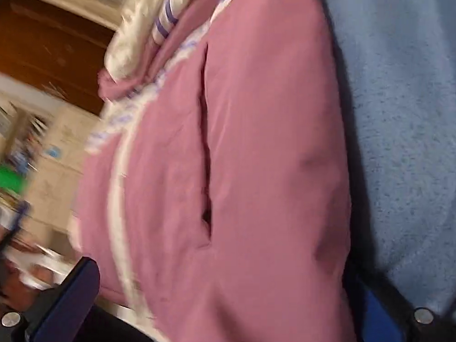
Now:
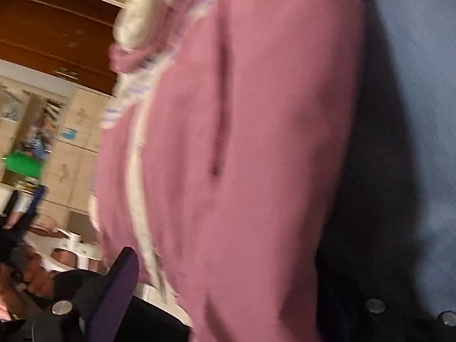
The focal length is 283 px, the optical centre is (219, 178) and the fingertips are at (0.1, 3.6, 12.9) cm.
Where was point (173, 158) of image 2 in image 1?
[154, 192]
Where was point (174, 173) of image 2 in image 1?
[155, 206]
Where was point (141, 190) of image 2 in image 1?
[122, 219]
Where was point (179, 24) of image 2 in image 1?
[164, 61]
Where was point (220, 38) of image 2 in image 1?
[201, 80]
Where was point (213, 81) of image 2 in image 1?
[192, 122]
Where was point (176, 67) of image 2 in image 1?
[159, 103]
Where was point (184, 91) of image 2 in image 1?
[165, 128]
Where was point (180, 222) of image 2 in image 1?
[159, 252]
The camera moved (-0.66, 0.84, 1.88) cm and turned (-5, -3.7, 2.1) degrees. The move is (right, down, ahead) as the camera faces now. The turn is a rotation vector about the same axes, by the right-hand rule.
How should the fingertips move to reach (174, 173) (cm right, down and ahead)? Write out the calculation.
Match in image 1: (155, 206)
Lens distortion: too large to triangulate
Depth by eye ~ 18.8 cm
Right of the camera = (x - centre x) * depth / focal length = (174 - 219) * 18.8 / 283 = -3.0 cm
Down from the camera = (y - centre y) * depth / focal length = (173 - 178) * 18.8 / 283 = -0.3 cm
From the fingertips = (right, down, depth) - fingertips = (-3.0, -0.3, 18.8) - (0.1, 3.6, 12.9) = (-3.1, -3.9, 5.9) cm
Between the fingers? no
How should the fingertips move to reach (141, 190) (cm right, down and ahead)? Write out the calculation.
Match in image 1: (122, 219)
Lens distortion: small
Corrected for the turn = (122, 219) rotated by (5, 3.7, -2.1) degrees = (144, 197)
Shift in y = 197 - 190 = 7 px, too small to triangulate
Depth by eye ~ 30.1 cm
Right of the camera ~ -8.5 cm
Down from the camera ~ 1.3 cm
From the fingertips = (right, down, depth) - fingertips = (-8.5, 1.3, 30.1) - (0.1, 3.6, 12.9) = (-8.6, -2.3, 17.2) cm
Between the fingers? no
